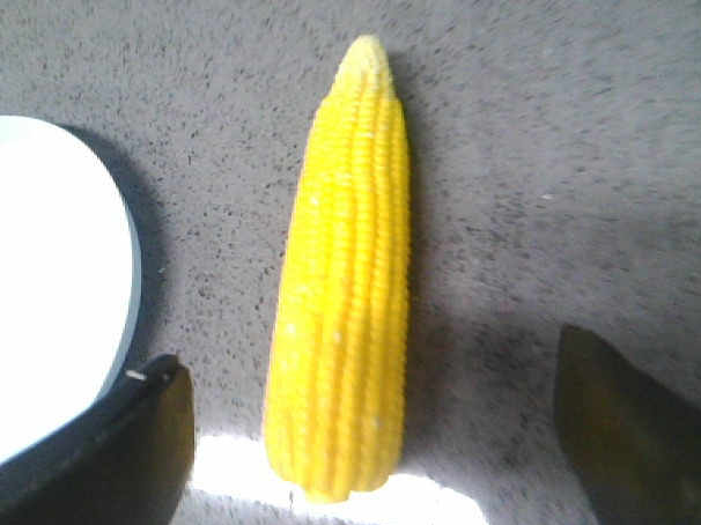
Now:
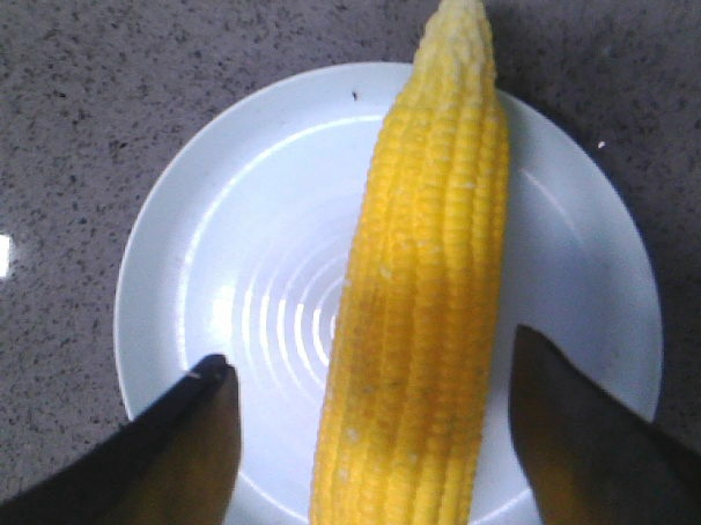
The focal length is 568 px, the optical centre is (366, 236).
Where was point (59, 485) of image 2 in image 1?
on the gripper
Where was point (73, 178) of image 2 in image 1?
out of view
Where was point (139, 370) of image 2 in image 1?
out of view
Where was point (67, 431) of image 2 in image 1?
out of view
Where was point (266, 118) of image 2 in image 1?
out of view
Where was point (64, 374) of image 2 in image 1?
out of view
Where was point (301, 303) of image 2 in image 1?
out of view
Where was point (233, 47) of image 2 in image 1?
out of view
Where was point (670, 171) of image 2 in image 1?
[174, 161]
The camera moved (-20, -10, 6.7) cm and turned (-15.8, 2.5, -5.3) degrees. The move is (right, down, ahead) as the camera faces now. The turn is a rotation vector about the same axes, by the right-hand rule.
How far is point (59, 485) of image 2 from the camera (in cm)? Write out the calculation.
Same point in image 1: it moves with the camera, so can't triangulate
Estimated depth ≈ 7.1 cm
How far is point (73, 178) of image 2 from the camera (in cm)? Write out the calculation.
Same point in image 1: out of view, so can't triangulate
Estimated depth ≈ 23.0 cm
